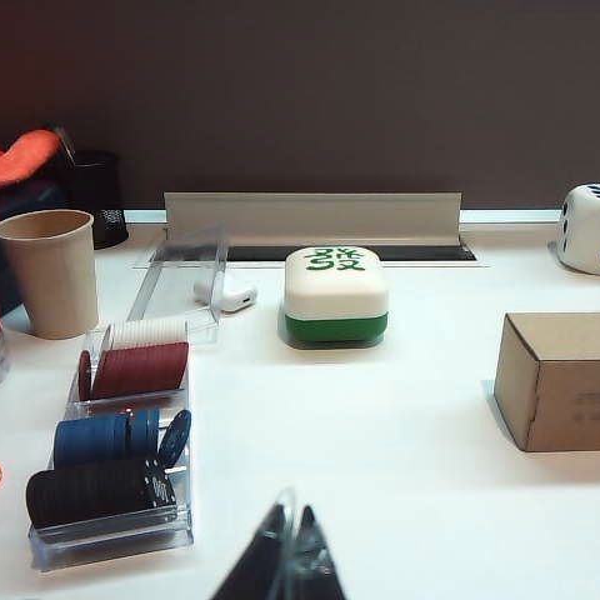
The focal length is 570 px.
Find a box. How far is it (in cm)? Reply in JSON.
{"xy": [586, 380], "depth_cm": 34.0}
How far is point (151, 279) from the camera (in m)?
0.594
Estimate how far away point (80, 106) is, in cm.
68.5
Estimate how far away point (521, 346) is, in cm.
35.7
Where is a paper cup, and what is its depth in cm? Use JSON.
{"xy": [48, 244], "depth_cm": 44.7}
